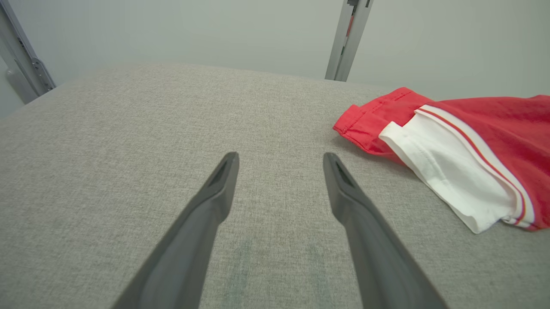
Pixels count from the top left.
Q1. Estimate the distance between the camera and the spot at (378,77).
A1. 26.7 inches.

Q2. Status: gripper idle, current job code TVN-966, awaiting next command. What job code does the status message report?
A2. TVN-966

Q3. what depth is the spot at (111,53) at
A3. 25.6 inches.

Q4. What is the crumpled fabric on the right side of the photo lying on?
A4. A grey, textured surface

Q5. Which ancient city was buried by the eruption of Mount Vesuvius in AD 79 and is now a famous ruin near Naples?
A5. Pompeii was buried by the eruption of Mount Vesuvius in AD 79.

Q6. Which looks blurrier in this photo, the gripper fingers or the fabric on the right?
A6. The gripper fingers look blurrier than the fabric.

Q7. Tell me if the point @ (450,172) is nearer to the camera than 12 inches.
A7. Yes.

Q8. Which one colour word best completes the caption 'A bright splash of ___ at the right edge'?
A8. Red

